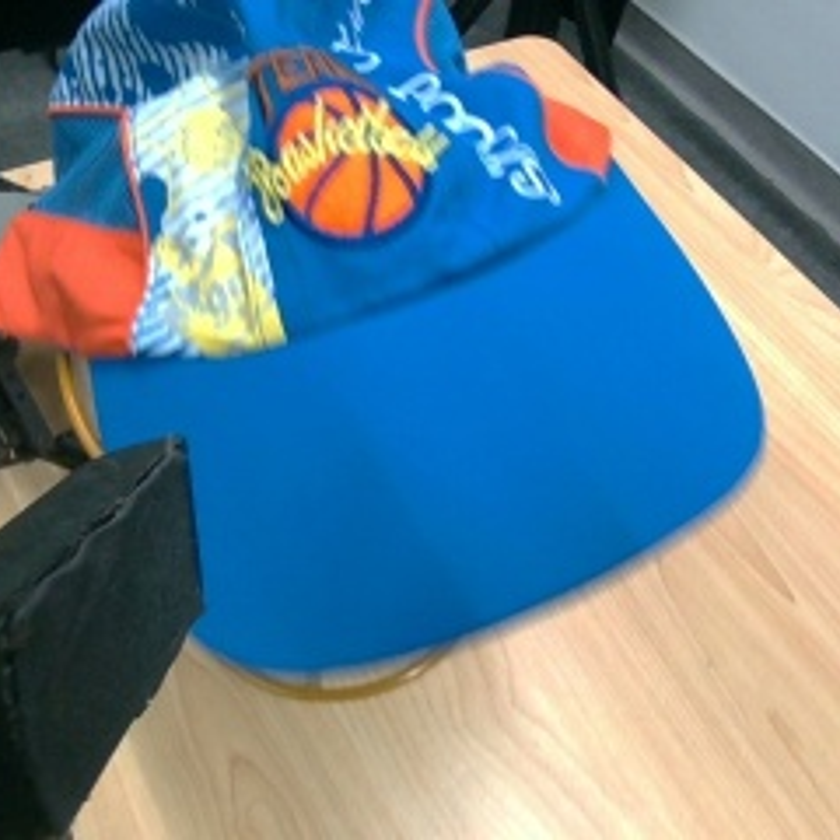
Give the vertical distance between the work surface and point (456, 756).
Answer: 0 centimetres.
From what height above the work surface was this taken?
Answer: 37 centimetres.
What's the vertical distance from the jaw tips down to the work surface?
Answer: 27 centimetres.
